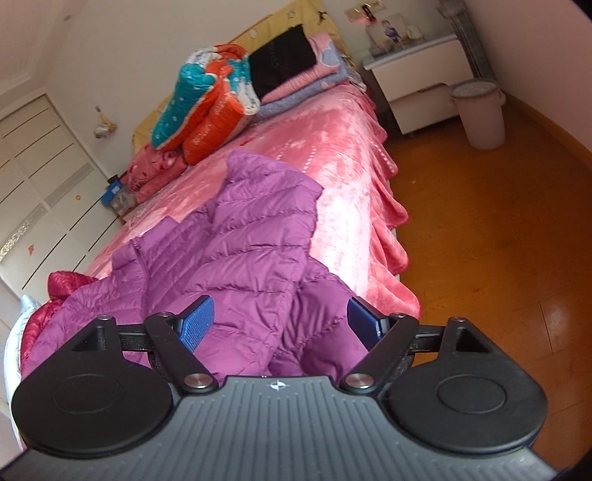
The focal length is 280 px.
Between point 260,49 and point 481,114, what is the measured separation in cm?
114.1

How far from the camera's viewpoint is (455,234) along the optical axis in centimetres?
76.1

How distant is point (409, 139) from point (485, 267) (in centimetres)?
96.1

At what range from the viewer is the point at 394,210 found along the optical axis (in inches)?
27.25

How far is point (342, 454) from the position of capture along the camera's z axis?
39 millimetres

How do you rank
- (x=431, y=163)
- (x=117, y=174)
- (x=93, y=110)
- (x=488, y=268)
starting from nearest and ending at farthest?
(x=488, y=268)
(x=431, y=163)
(x=93, y=110)
(x=117, y=174)

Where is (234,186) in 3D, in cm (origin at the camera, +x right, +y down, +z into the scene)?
(-8.9, -8.8, 44.7)

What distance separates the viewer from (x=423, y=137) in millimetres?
1270

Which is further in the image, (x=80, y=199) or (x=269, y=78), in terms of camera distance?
(x=80, y=199)

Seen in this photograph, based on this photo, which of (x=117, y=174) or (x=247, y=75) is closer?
(x=247, y=75)

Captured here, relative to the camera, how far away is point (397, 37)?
116.1 cm

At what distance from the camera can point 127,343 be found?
0.081m

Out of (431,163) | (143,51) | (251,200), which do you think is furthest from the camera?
(143,51)

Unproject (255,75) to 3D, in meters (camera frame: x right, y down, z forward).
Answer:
(-0.167, -0.844, 1.233)

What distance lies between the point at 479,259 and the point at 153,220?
44.82 inches

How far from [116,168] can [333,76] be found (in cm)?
233.6

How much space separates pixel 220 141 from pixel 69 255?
188.6cm

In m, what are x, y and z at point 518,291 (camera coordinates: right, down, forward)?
(0.588, 0.133, 0.511)

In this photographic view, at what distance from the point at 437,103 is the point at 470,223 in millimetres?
701

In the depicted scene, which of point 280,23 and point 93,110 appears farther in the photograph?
point 93,110

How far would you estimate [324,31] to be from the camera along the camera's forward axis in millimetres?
1193

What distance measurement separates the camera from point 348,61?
50.28 inches

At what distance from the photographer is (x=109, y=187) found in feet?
7.355
